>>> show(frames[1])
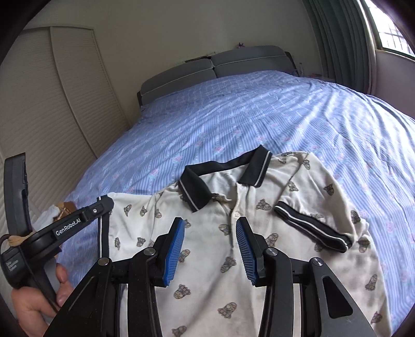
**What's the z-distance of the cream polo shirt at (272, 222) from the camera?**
198mm

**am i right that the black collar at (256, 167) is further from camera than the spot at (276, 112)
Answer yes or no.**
No

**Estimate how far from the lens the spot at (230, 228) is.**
215mm

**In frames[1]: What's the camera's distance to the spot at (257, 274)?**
66mm

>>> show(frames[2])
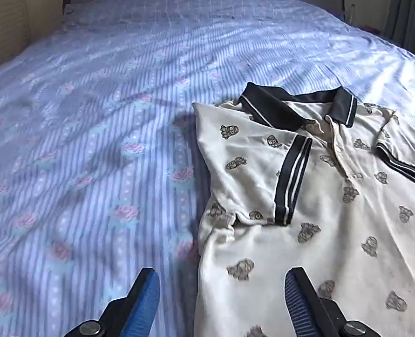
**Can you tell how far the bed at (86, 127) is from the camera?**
334mm

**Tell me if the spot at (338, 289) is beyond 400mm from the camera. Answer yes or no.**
No

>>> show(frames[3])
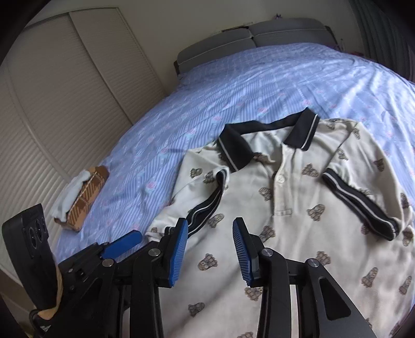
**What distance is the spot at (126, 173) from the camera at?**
393mm

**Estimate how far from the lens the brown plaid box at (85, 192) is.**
382mm

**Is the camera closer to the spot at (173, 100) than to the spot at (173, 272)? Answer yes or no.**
No

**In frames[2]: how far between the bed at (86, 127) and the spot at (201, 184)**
175mm

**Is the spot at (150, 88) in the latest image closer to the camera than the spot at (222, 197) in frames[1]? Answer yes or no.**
No

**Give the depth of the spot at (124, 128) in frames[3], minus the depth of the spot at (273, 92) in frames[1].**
718mm

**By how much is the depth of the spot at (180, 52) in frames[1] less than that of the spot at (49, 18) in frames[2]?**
230mm

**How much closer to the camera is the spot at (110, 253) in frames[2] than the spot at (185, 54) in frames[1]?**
1314mm

